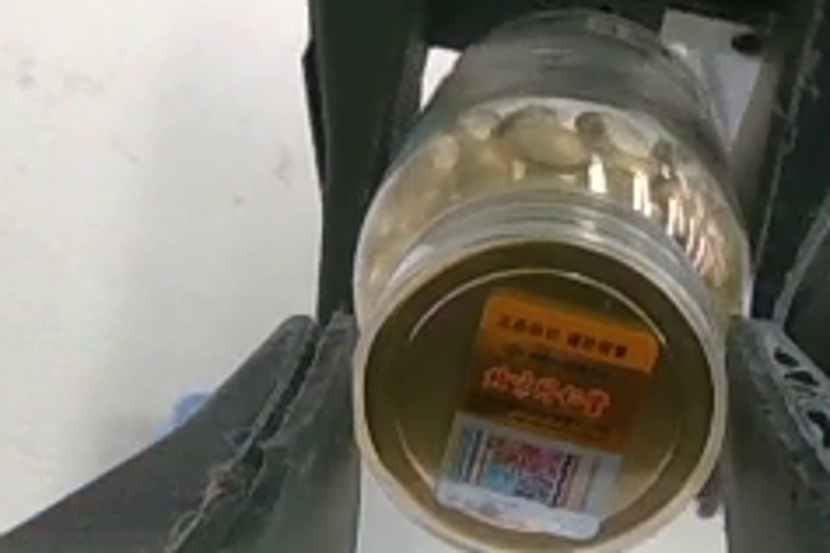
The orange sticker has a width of two centimetres.
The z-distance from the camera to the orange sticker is fourteen centimetres.
